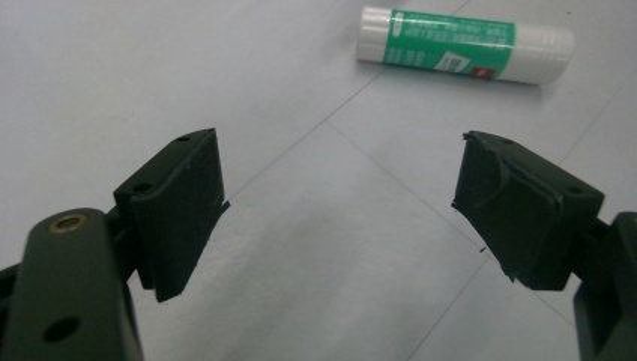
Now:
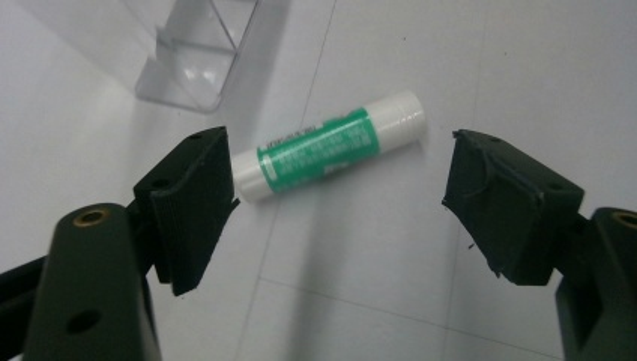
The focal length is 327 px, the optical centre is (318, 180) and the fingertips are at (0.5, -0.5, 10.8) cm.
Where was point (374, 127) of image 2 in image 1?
[515, 40]
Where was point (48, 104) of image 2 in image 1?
out of view
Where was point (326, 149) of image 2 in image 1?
[459, 33]
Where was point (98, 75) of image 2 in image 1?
out of view
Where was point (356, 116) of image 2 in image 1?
[503, 23]
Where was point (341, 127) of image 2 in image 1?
[484, 23]
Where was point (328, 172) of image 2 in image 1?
[442, 65]
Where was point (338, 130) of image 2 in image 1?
[480, 23]
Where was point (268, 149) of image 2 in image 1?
[403, 11]
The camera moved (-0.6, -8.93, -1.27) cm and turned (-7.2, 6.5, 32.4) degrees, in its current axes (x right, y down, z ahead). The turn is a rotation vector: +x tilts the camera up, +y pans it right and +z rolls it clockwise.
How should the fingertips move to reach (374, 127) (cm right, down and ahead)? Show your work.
Match in image 1: (515, 40)
Lens distortion: small
Without the rotation = (515, 40) rotated by (7.2, -6.5, -32.4) degrees = (365, -81)
Parallax in y = -81 - 127 = -208 px
Pixels from centre = -81 - 180 = -261 px
Depth = (focal length · move down - pixels from centre · move ahead) / parallax = (327 · (-8.93) - (-261) · (-1.27)) / (-208) = (-2920.11 - 331.47) / (-208) = -3251.58 / (-208) = 15.6 cm
Right of the camera = (x - centre x) · depth / focal length = (374 - 318) · 15.6 / 327 = 2.7 cm
Down from the camera = (y - centre y) · depth / focal length = (127 - 180) · 15.6 / 327 = -2.5 cm
Offset = (right, down, depth) - fingertips = (2.7, -2.5, 15.6) - (0.5, -0.5, 10.8) = (2.2, -2.0, 4.8) cm
Would closing now pinch that exact spot? no
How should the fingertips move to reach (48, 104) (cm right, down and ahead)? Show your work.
Match in image 1: out of view, so can't triangulate
Depth by eye ≈ 21.2 cm
Right of the camera ≈ -17.7 cm
Down from the camera ≈ -5.0 cm
Offset = (right, down, depth) - fingertips = (-17.7, -5.0, 21.2) - (0.5, -0.5, 10.8) = (-18.2, -4.5, 10.4) cm
Would closing now pinch that exact spot? no
